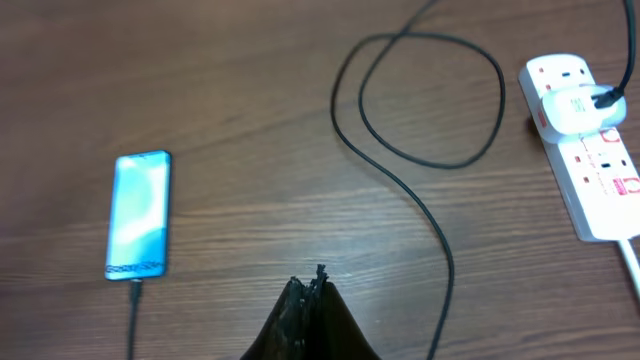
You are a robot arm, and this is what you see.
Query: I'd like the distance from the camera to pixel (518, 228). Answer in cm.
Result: Around 33.9 centimeters
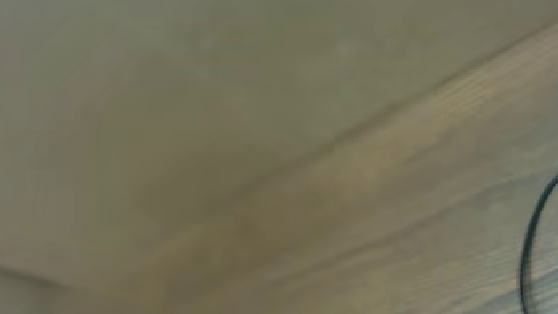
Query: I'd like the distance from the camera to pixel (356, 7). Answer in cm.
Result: Around 53.2 centimeters
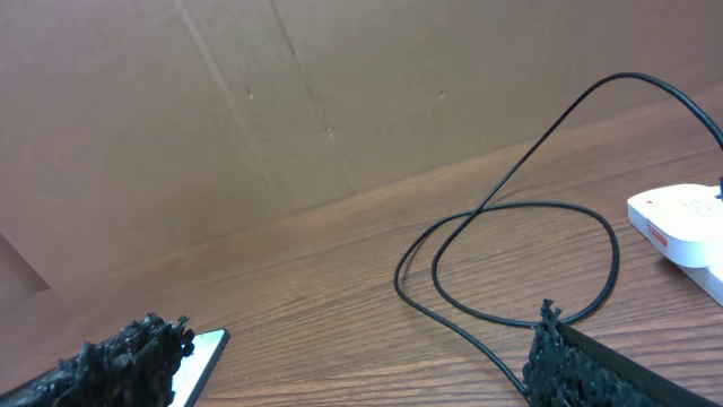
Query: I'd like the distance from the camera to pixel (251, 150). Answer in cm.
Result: Around 65.3 centimeters
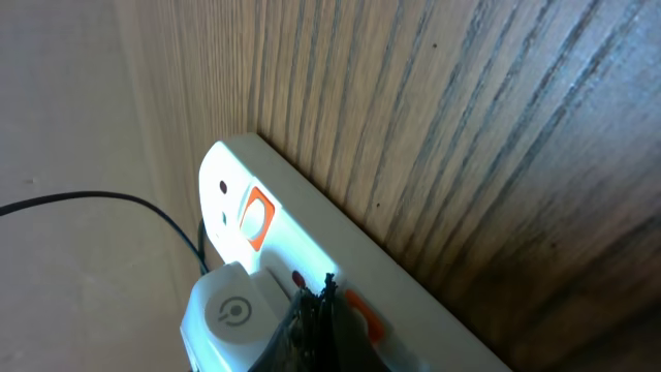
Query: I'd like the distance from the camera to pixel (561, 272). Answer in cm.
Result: Around 6.9 centimeters
